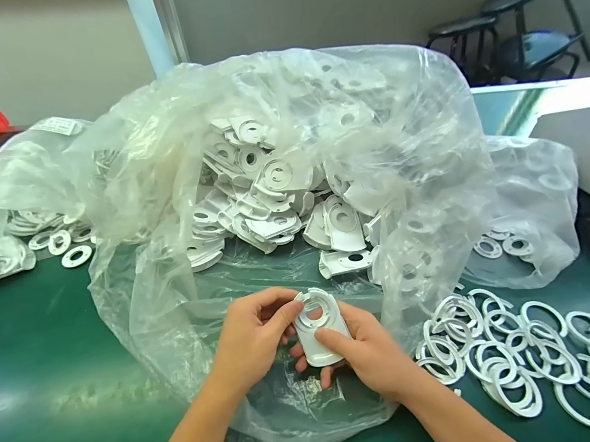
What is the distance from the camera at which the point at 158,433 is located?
0.945 feet

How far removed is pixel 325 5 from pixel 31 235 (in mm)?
2248

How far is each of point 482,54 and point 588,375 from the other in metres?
1.869

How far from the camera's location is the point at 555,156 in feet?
1.541

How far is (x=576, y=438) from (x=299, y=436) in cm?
30.9

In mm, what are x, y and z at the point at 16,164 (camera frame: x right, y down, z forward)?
(-481, -98, 449)

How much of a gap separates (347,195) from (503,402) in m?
0.310

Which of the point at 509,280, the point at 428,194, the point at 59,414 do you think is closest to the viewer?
the point at 59,414

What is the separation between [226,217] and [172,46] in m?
0.584

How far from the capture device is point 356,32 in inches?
74.53

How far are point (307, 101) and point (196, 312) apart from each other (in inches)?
14.87

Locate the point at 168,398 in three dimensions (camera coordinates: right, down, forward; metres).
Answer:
(-0.149, 0.209, 0.307)

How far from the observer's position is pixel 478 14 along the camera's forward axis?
4.334 ft

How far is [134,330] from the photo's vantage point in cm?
32.2

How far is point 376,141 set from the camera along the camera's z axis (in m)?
0.394

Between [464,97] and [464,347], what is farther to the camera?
[464,97]

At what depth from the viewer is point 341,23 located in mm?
1918

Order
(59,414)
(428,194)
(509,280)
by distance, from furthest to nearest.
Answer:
(428,194)
(509,280)
(59,414)

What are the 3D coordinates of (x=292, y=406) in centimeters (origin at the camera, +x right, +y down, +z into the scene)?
(-0.3, 21.3, 29.9)

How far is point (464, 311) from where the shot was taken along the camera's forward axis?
1.188 feet

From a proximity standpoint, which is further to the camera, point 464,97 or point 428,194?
point 428,194

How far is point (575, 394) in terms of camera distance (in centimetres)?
29.8

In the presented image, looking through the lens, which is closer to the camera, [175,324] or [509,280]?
[175,324]
